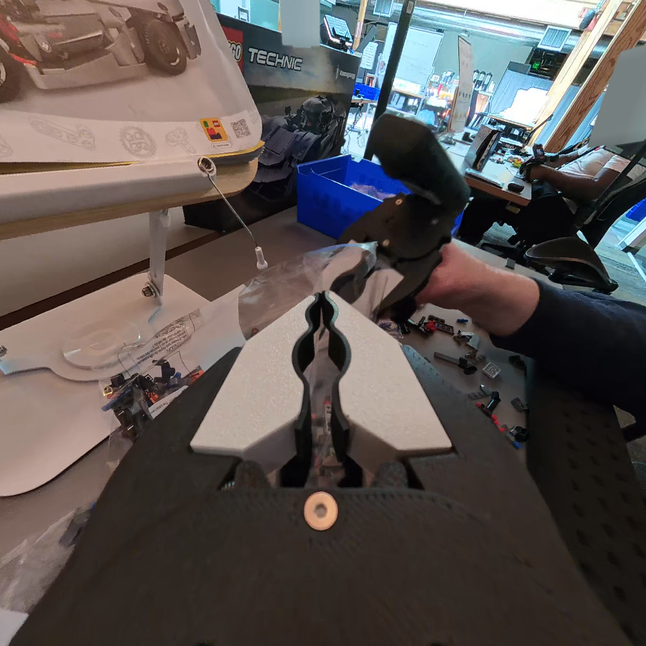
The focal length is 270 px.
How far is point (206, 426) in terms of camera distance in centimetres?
6.8

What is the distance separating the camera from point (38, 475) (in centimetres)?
19.2

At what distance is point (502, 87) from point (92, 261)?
6.90 metres

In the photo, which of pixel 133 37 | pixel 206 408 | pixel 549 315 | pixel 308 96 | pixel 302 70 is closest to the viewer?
pixel 206 408

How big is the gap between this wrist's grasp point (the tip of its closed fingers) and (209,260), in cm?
31.9

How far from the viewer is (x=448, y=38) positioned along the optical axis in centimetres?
438.7

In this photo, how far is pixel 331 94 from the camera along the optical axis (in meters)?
0.53

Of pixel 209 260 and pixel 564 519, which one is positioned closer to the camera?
pixel 564 519

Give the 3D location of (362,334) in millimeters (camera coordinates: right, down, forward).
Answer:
(15, 4, 101)

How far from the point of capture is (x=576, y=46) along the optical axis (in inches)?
164.52

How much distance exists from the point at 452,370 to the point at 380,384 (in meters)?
0.31

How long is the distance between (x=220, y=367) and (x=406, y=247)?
196mm

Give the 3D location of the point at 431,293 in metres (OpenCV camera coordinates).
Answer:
(0.110, -0.029, 0.274)

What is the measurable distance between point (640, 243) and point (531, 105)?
10.173 ft

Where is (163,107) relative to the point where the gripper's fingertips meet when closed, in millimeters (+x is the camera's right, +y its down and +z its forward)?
(-110, -133, 35)

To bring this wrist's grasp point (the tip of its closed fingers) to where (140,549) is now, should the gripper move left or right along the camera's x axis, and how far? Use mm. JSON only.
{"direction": "left", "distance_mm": 30}

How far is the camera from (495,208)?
4.987 ft

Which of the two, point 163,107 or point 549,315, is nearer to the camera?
point 163,107

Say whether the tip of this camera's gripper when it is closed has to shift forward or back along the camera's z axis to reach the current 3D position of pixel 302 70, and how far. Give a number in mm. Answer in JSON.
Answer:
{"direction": "forward", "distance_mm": 289}

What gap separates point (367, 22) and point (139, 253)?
20.719 feet

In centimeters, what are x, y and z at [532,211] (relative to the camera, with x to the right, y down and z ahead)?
(117.2, -62.4, 151.6)

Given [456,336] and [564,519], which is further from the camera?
[456,336]

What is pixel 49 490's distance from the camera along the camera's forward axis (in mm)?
189

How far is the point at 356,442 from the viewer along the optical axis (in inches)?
2.71

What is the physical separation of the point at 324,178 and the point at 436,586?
51.6 centimetres

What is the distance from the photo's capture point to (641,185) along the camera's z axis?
1325 mm

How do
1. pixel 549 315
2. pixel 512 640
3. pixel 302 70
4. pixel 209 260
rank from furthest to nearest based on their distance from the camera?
pixel 302 70
pixel 209 260
pixel 549 315
pixel 512 640
